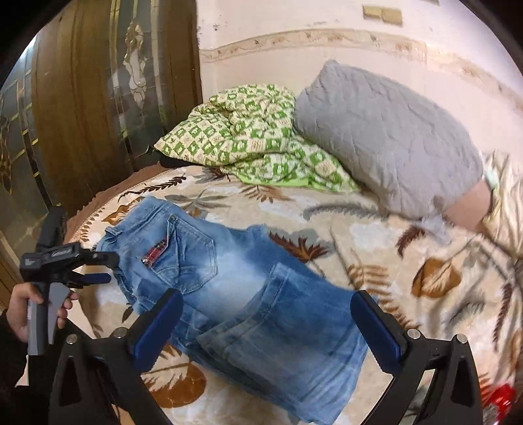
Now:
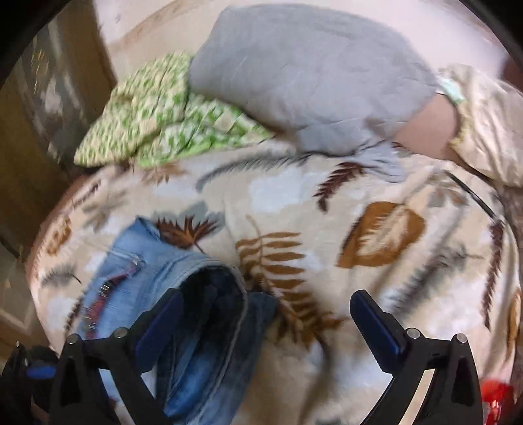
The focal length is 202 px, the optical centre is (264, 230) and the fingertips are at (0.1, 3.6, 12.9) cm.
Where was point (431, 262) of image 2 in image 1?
[463, 302]
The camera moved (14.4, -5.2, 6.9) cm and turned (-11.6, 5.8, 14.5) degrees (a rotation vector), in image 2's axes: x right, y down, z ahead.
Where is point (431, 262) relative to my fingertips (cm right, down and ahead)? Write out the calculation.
Same point in image 1: (463, 302)
Lens distortion: too large to triangulate
Estimated depth ≈ 19.3 cm
Right of the camera ≈ 21.8 cm
Down from the camera ≈ 4.2 cm
From the fingertips = (right, down, depth) - fingertips = (21.8, 4.2, 19.3) - (0.1, 3.6, 12.9) = (21.7, 0.6, 6.4) cm
Between the fingers? no
